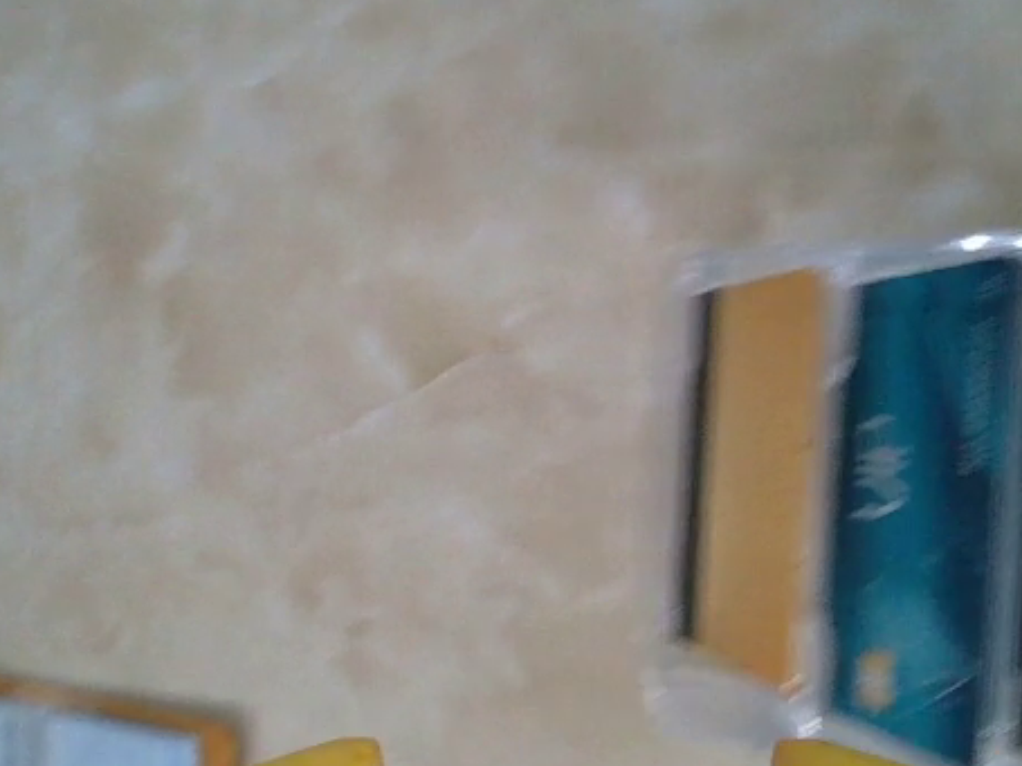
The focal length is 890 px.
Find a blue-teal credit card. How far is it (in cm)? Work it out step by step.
Pixel: (928, 396)
Opposite edges: (903, 741), (940, 271)
Apparent size = √((940 − 903)² + (741 − 271)²) = 471 px
True size ≈ 9.1 cm
Depth = focal length × true size ÷ apparent size = 890 × 9.1 ÷ 471 = 17.2 cm
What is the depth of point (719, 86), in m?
0.232
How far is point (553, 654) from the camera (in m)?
0.245
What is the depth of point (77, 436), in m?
0.304
